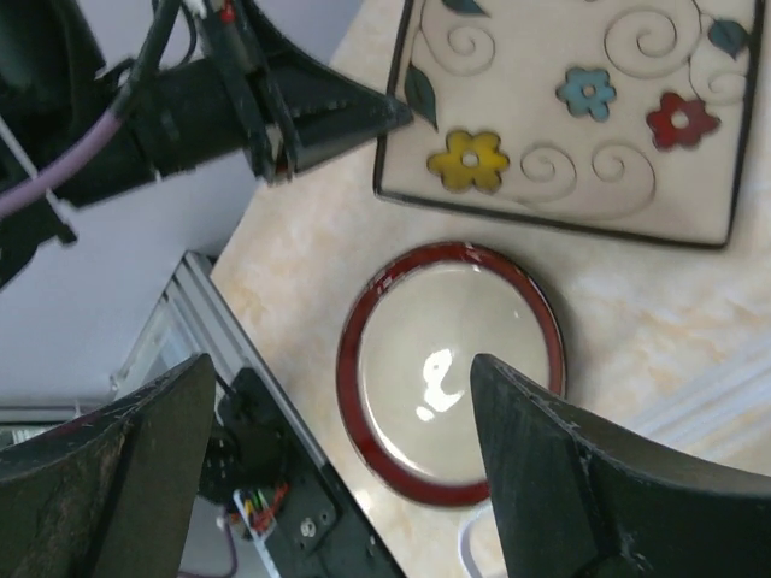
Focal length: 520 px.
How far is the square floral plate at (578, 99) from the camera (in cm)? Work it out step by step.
Physical span ≈ 21.9 cm
Edges: (389, 79), (748, 125)
Span in pixels = √((748 - 389)² + (125 - 79)²) = 362 px
Depth = focal length · physical span / span in pixels = 520 · 21.9 / 362 = 31.5 cm
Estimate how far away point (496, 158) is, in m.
0.321
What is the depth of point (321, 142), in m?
0.298
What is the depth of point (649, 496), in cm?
6.1
